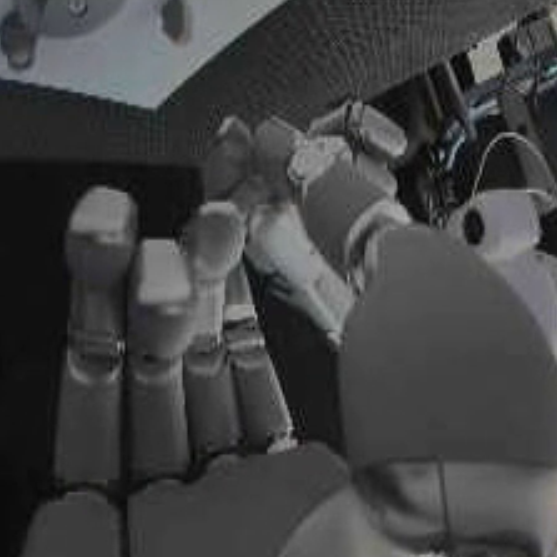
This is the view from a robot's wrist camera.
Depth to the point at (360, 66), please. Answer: 437mm.
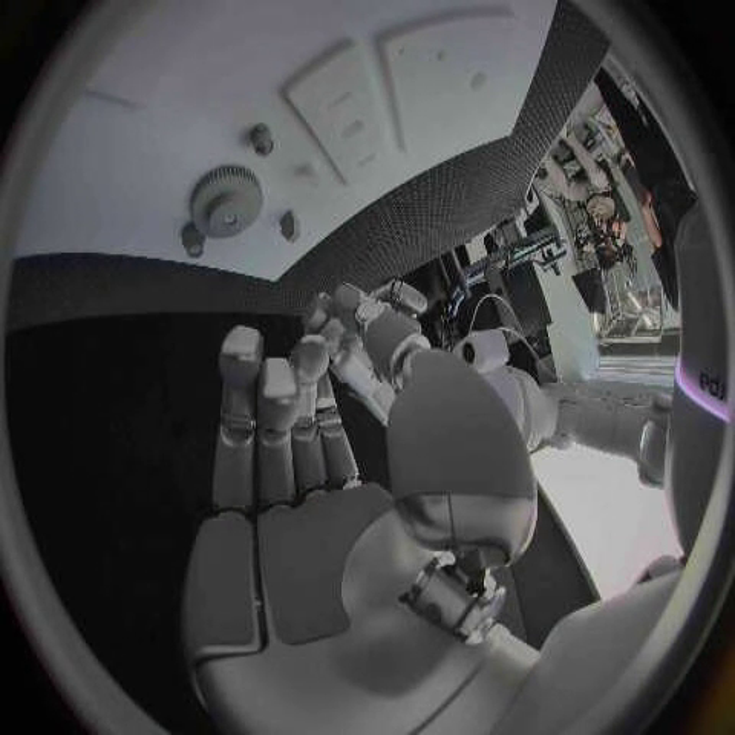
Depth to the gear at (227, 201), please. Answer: 120mm.
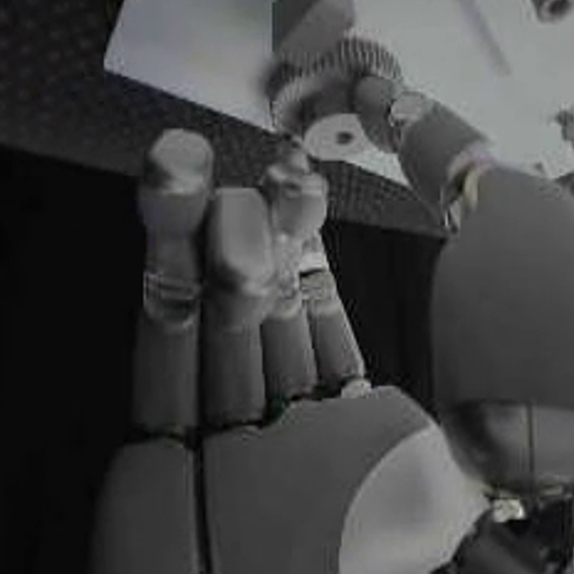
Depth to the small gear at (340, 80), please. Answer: 115mm.
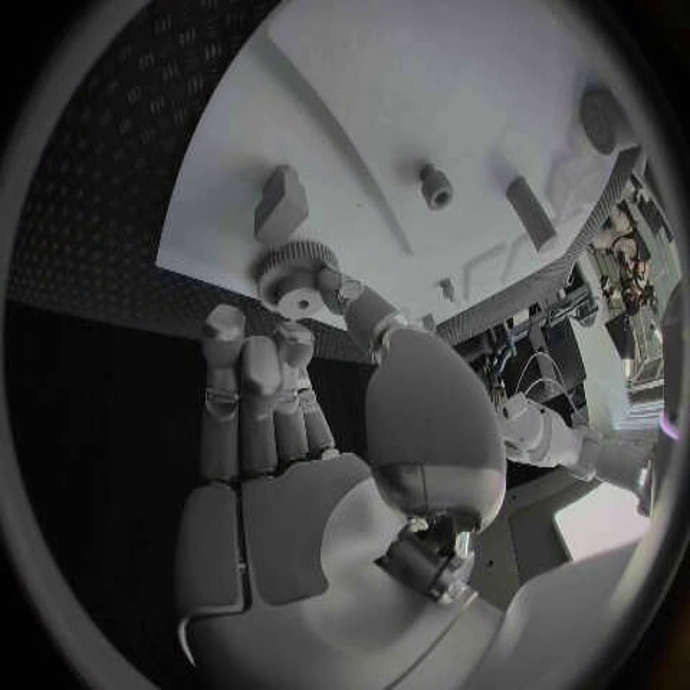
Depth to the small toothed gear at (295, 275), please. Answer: 123mm.
